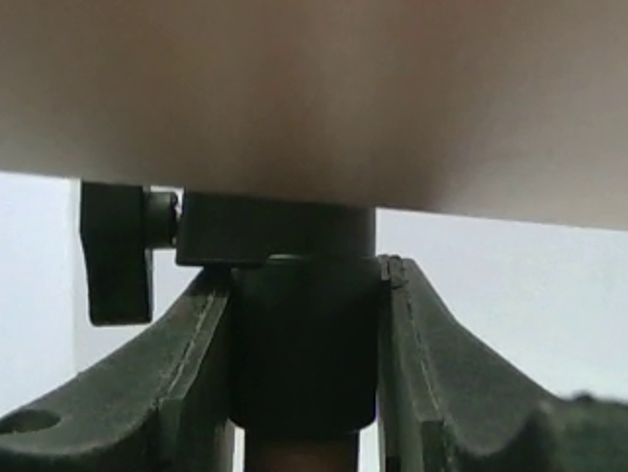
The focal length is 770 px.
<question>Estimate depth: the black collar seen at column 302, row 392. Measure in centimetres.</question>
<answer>Estimated at 12.5 cm.</answer>
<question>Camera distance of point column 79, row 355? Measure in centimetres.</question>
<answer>Looks like 81.6 cm.</answer>
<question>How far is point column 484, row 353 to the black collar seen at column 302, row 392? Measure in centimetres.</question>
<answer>Approximately 3.9 cm.</answer>
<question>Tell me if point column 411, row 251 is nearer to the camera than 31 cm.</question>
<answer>No.</answer>
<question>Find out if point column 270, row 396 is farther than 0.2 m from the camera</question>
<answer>No.</answer>
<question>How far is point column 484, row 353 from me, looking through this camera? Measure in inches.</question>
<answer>3.8 in.</answer>
